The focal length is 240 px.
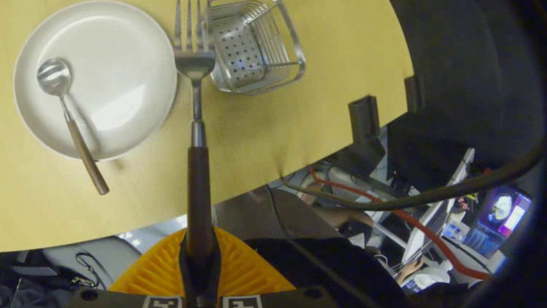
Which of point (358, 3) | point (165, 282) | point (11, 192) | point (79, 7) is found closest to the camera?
point (165, 282)

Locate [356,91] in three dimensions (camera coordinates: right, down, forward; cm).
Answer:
(14.1, -11.1, 36.0)

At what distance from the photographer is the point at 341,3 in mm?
311

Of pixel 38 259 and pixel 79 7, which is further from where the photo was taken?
pixel 38 259

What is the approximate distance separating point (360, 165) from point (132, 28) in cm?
102.2

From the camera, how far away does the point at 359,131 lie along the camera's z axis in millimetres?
368

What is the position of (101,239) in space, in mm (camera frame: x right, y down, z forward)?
(-471, 301, 515)

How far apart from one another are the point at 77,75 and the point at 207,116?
174 millimetres

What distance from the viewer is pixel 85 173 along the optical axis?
0.24 m

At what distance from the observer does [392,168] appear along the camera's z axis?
163.0 cm

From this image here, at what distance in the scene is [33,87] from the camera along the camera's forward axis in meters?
0.16

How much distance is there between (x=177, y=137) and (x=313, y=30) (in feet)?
0.86

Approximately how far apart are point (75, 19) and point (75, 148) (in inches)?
7.31

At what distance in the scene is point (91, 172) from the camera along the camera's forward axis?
0.20 metres

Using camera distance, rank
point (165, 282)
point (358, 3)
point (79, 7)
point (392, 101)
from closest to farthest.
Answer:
point (165, 282)
point (79, 7)
point (358, 3)
point (392, 101)

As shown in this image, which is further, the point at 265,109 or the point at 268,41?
the point at 265,109

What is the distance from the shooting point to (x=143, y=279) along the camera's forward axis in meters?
0.07

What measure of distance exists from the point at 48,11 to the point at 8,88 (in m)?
0.14

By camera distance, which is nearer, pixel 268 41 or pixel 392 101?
pixel 268 41

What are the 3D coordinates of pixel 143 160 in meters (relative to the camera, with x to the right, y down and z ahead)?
(-0.161, 0.010, 0.265)

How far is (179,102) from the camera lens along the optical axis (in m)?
0.26

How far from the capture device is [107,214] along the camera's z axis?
0.868ft

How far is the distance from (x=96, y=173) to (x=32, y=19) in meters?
0.27
